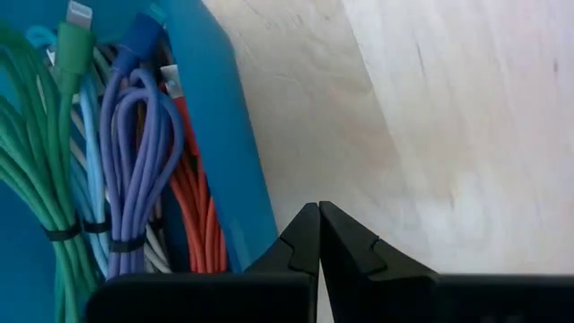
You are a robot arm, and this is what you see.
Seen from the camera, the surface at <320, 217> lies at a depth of 8.8 centimeters.
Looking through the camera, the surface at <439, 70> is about 11.3 centimeters away.
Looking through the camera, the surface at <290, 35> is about 11.9 centimeters away.
